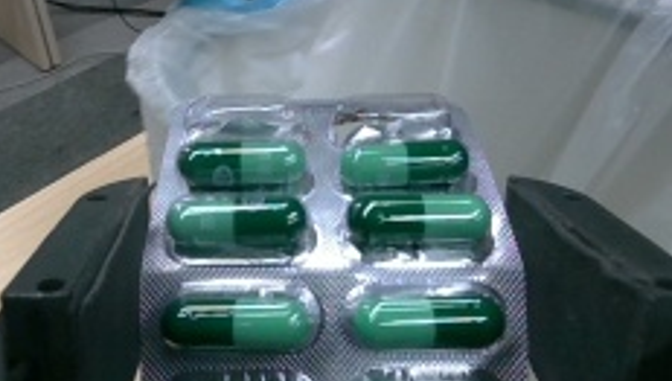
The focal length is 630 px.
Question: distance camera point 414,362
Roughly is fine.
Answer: Roughly 0.09 m.

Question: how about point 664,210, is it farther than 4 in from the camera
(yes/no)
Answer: Yes.

